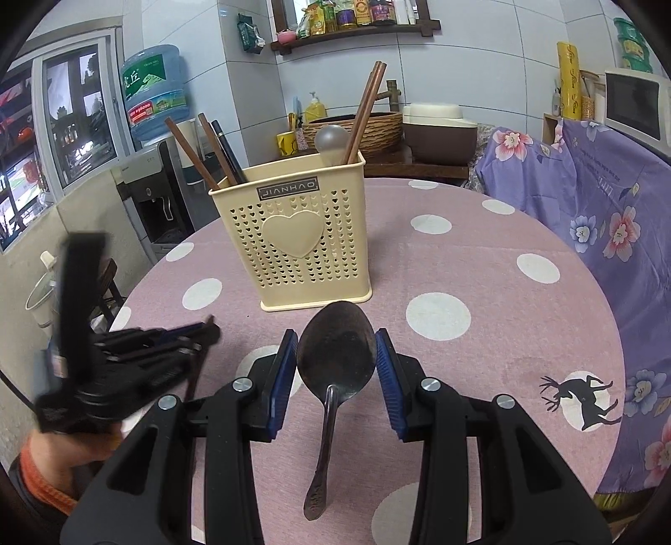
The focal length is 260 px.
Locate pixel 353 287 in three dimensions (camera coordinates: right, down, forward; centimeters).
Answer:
(1.9, 1.8, 28.0)

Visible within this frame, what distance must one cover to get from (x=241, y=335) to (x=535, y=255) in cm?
41.9

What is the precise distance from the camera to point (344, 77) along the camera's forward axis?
3.099 ft

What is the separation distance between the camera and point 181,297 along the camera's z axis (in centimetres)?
34.6

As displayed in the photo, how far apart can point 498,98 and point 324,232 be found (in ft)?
3.89

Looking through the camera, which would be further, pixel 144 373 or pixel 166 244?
pixel 166 244

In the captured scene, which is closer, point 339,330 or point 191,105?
point 339,330

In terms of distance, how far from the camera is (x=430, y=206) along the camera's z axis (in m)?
0.46

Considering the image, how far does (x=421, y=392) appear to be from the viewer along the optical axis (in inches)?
2.89

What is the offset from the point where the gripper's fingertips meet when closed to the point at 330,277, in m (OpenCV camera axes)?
(-0.007, -0.030, 0.141)

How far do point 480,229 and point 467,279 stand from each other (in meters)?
0.14

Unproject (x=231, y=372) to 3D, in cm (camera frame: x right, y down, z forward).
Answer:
(-10.7, 10.4, 23.4)

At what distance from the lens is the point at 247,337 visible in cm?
27.0

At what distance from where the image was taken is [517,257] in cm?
30.5

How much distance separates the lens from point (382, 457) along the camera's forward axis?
153mm

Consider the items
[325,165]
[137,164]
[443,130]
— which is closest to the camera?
[325,165]

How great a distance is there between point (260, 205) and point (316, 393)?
0.556ft

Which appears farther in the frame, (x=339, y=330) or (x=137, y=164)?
(x=137, y=164)

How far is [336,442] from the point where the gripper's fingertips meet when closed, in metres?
0.10

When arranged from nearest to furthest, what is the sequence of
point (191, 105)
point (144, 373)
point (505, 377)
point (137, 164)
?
point (144, 373) → point (505, 377) → point (137, 164) → point (191, 105)

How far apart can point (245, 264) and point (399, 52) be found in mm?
1159

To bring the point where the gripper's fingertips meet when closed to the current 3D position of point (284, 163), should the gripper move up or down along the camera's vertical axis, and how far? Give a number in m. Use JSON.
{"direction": "up", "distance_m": 0.151}

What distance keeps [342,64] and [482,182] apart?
836 mm

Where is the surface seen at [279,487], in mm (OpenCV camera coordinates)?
(-43, 164, 140)

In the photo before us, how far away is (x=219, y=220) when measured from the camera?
55.9cm

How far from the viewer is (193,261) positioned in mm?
428

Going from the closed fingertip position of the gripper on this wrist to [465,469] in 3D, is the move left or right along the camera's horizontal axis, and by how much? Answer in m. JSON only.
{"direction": "right", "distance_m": 0.030}
